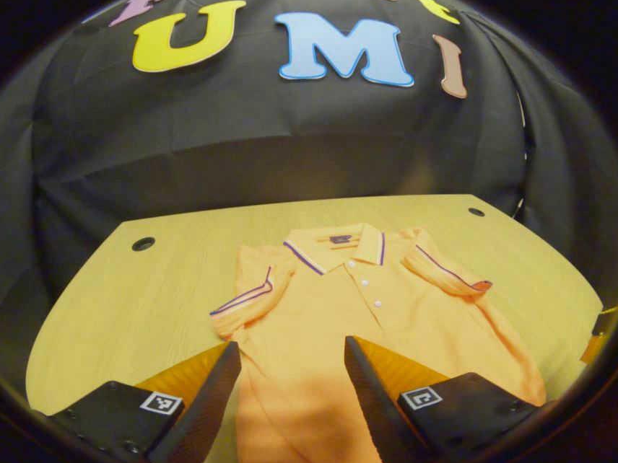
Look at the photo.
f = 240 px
Q1. From the camera, how far is the spot at <458, 259>?
A1. 0.359 metres

Q2. From the camera, how far is the spot at <422, 239>?
A2. 0.369 metres

Q3. From the camera, how far is the spot at <458, 122>?
A3. 0.561 metres

Q4. From the camera, how far is the spot at <136, 171>?
A4. 0.487 metres

Q5. From the camera, how far is the spot at <373, 133>?
A5. 0.553 metres

